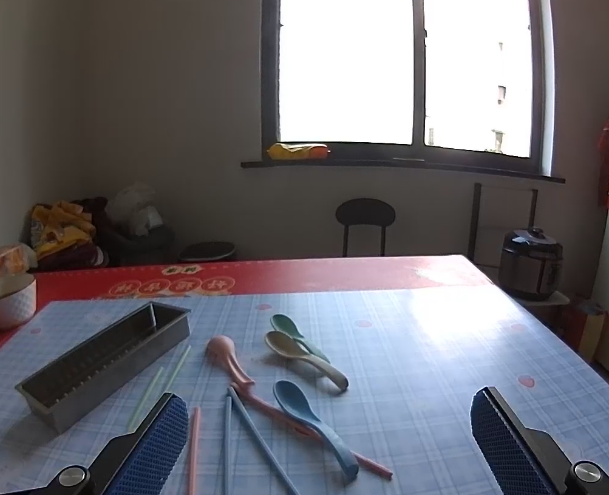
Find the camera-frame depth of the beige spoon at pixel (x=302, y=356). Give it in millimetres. Close to 484 millimetres.
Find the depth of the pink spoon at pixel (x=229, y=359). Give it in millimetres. Close to 479 millimetres.
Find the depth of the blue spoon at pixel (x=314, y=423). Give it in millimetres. Close to 345 millimetres.
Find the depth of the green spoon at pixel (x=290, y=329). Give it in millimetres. Close to 552 millimetres.
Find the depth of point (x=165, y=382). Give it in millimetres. Close to 441 millimetres.
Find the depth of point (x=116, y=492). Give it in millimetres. Close to 63 millimetres.
